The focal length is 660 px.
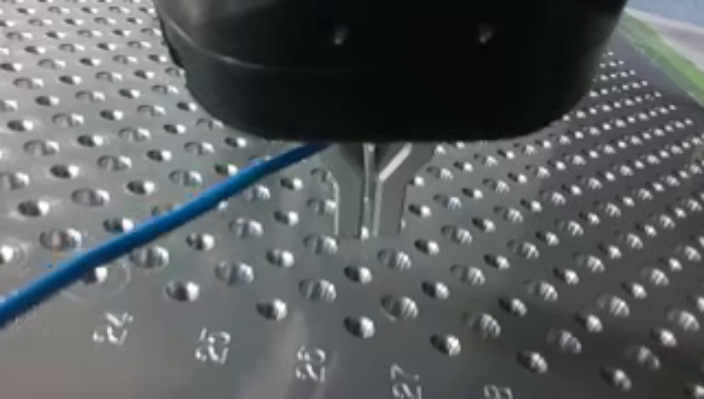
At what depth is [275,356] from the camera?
0.417ft

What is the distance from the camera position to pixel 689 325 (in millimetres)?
180

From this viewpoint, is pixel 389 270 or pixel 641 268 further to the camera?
pixel 641 268

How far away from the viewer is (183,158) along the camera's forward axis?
19.2cm

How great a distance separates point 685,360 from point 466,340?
0.194 feet

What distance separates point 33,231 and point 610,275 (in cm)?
15.2

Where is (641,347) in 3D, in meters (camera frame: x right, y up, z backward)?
(0.069, -0.036, -0.165)

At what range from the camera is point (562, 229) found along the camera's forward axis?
218 millimetres

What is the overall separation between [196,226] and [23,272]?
0.137ft

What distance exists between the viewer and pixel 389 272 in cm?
16.3

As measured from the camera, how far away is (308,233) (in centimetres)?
17.2

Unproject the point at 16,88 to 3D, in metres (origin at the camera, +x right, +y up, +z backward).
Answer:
(-0.107, 0.035, -0.208)

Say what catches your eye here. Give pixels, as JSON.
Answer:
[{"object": "glossy black plastic housing", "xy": [391, 25]}, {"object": "blue cable", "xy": [62, 281]}]

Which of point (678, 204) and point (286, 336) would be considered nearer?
point (286, 336)

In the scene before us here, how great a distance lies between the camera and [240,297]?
0.140m

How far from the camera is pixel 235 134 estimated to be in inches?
8.57

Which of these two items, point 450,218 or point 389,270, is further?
point 450,218

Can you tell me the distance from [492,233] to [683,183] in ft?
0.411
